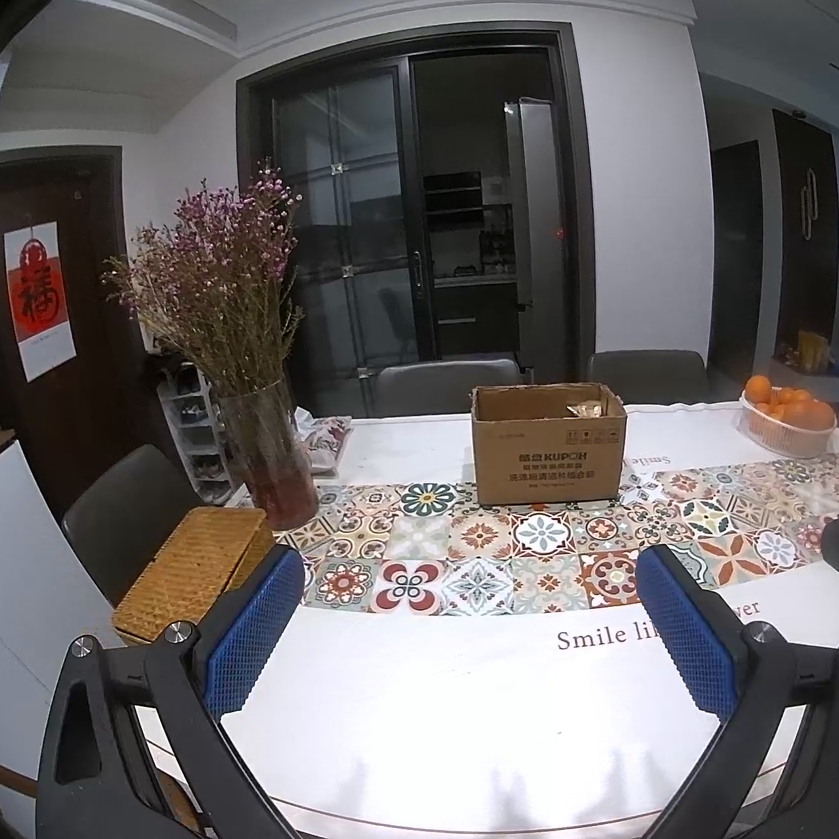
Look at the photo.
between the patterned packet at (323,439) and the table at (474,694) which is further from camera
the patterned packet
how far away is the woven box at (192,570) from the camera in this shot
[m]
0.404 m
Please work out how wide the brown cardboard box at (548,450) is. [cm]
23.1 cm
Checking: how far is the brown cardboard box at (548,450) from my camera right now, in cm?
58.9 cm
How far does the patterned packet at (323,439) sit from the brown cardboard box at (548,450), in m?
0.469 m
